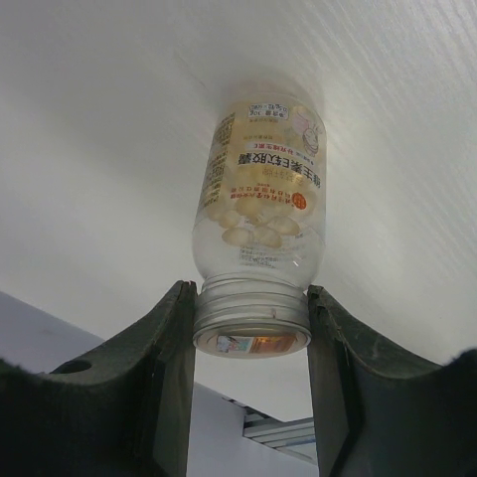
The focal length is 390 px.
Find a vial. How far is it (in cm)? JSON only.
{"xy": [258, 226], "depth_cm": 12.7}
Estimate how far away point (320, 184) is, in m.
0.150
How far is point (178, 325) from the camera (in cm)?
10.0
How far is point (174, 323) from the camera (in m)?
0.099
